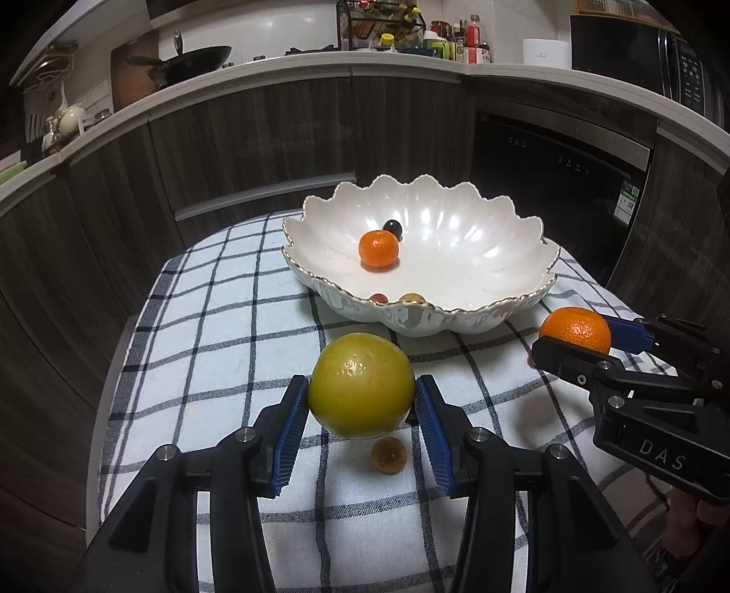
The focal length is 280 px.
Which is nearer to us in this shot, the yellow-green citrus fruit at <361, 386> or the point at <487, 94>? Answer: The yellow-green citrus fruit at <361, 386>
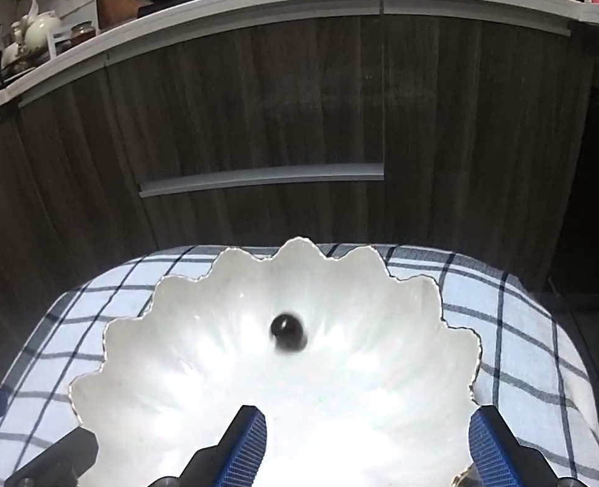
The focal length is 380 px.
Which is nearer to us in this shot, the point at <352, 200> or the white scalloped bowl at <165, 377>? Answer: The white scalloped bowl at <165, 377>
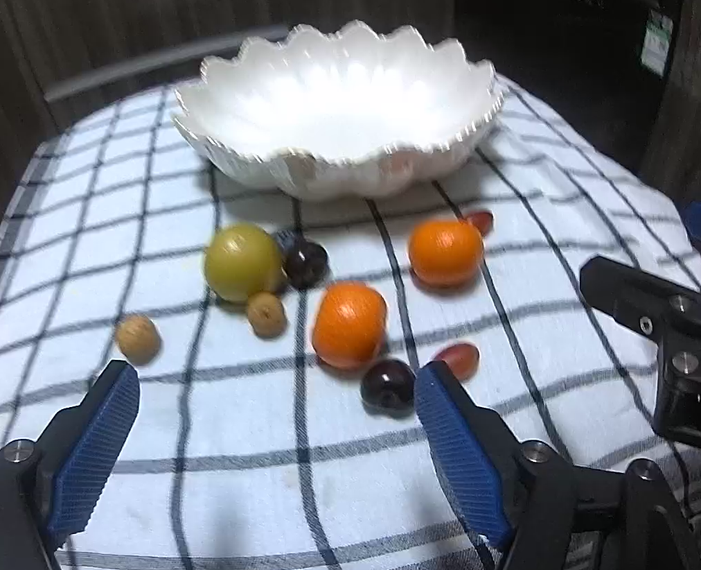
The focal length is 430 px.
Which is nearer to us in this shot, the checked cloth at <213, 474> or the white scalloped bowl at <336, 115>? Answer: The checked cloth
